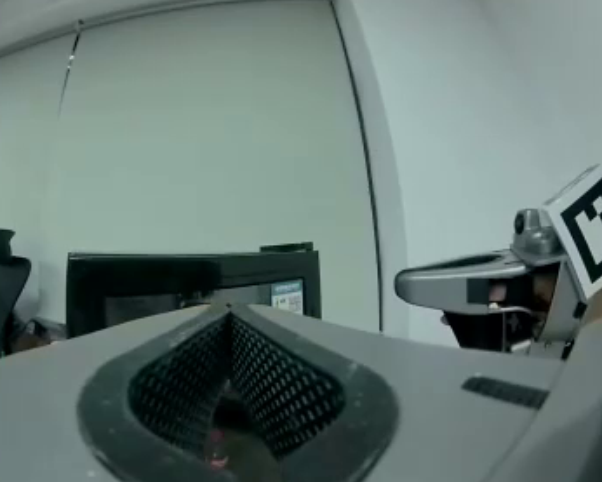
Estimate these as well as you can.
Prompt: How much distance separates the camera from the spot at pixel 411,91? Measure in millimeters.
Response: 1094 mm

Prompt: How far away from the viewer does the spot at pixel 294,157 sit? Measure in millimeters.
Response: 1207 mm

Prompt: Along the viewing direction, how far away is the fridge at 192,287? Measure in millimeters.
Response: 313 mm

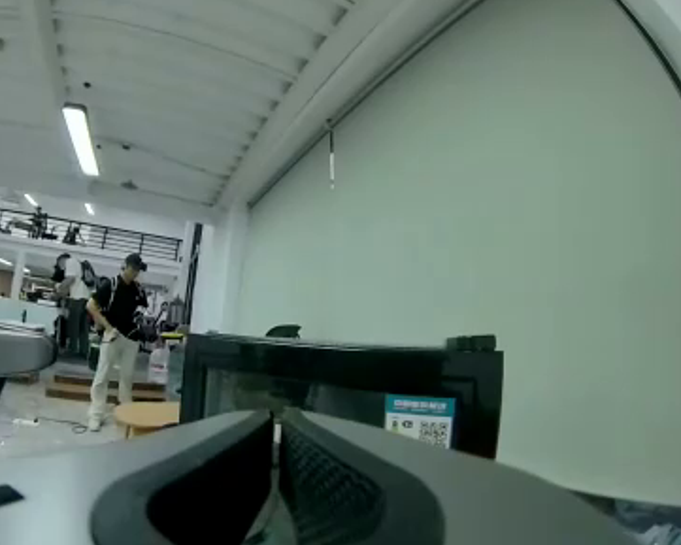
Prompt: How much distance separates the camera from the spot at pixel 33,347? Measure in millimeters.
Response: 114 mm

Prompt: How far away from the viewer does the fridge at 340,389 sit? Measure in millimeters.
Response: 291 mm

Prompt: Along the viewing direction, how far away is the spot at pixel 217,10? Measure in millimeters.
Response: 1283 mm

